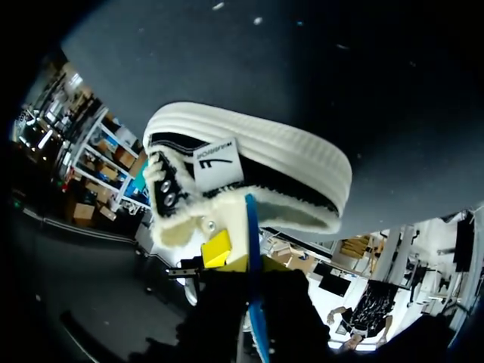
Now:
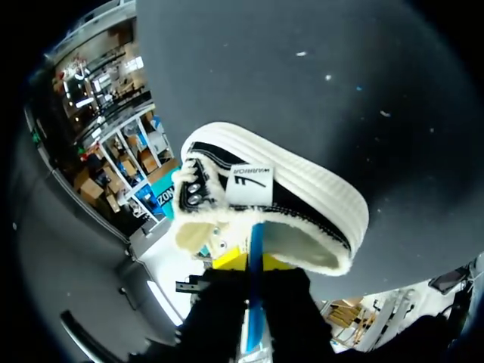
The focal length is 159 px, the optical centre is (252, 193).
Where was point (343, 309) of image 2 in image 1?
[353, 241]
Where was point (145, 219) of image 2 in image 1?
[142, 212]
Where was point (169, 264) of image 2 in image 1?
hidden
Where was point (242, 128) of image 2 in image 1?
[193, 104]
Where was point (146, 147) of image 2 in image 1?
[118, 146]
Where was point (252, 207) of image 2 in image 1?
[223, 189]
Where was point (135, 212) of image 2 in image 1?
[131, 211]
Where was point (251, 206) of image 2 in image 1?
[222, 187]
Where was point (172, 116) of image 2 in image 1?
[127, 113]
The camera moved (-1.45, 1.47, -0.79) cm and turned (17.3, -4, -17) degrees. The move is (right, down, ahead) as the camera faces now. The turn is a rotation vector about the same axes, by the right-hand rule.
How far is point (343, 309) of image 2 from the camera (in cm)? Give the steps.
In image 1: (353, 241)
Lens distortion: too large to triangulate
Estimated depth ≈ 169.8 cm
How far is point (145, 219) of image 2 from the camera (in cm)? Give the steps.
In image 1: (142, 212)
Lens distortion: too large to triangulate
Estimated depth ≈ 338.9 cm
